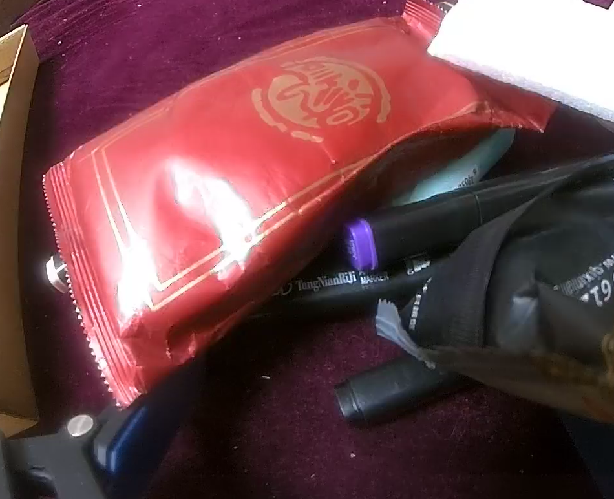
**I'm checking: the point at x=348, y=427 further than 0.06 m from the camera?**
yes

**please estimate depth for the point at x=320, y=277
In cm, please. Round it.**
11

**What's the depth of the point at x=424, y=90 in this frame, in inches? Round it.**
4

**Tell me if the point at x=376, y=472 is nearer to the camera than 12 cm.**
yes

